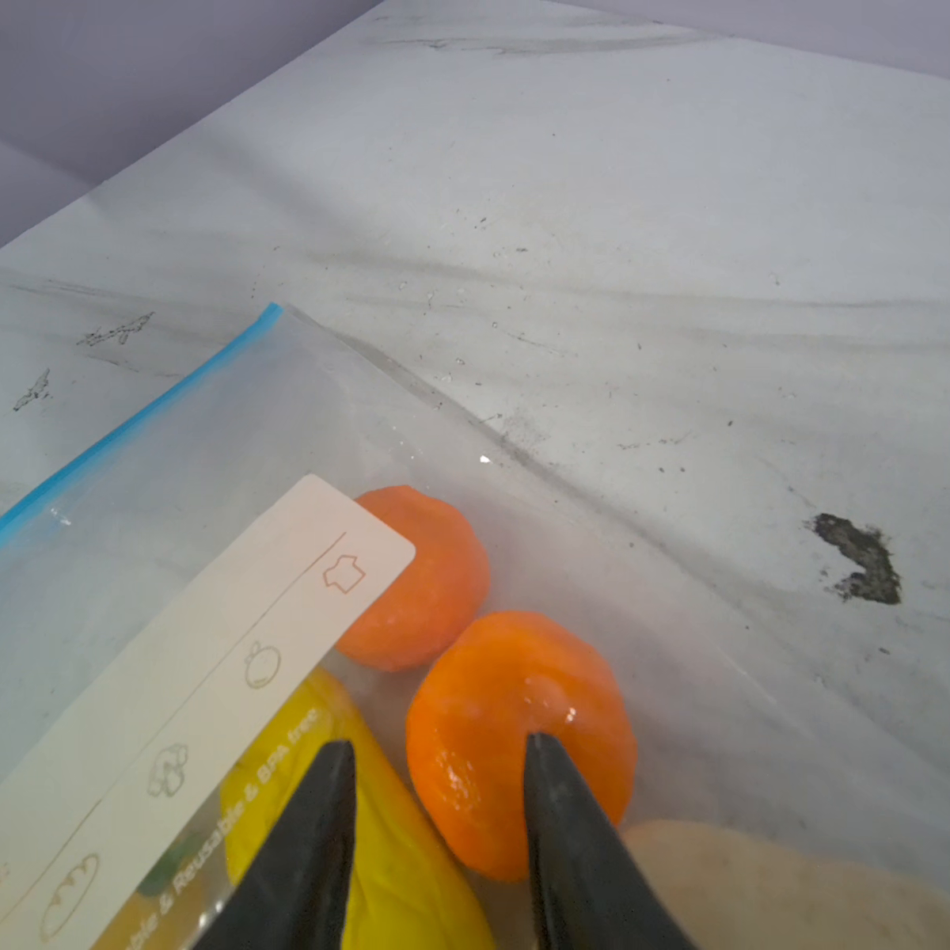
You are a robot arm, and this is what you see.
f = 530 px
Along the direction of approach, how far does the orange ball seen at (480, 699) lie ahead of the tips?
I'd say 0.033 m.
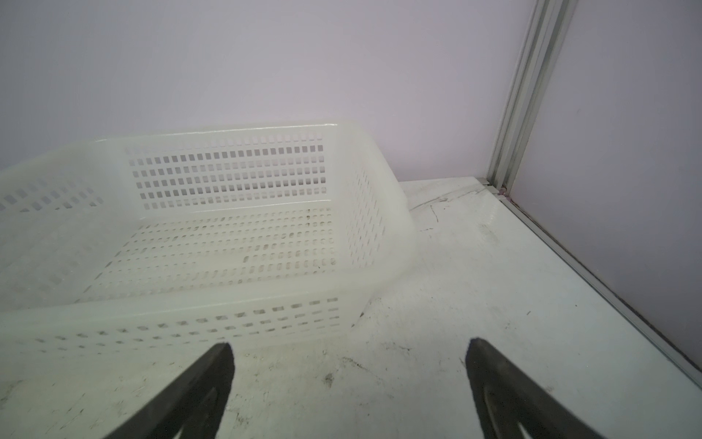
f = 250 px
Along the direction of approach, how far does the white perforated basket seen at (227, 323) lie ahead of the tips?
I'd say 0.041 m.
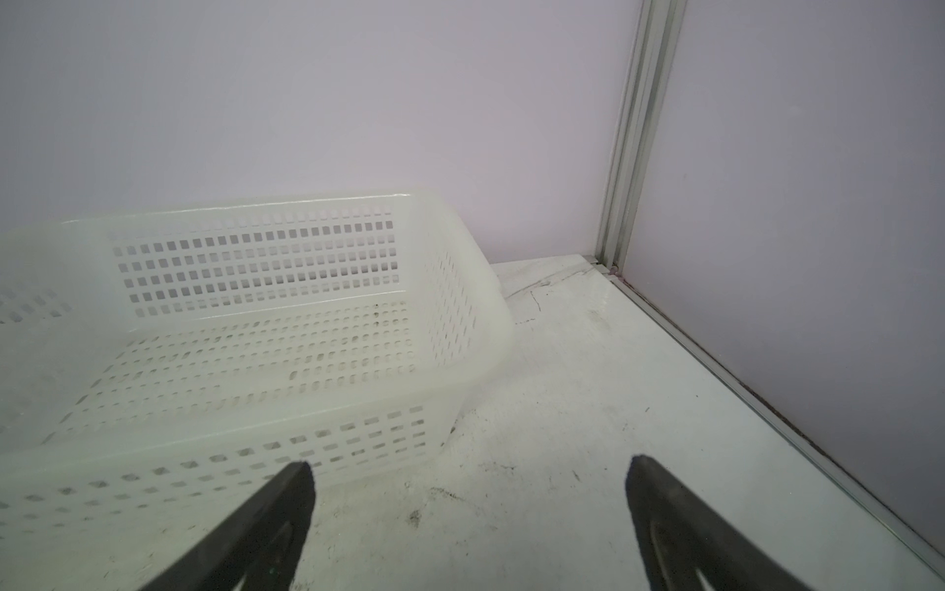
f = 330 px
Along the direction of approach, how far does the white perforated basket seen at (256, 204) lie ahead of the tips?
I'd say 0.253 m.
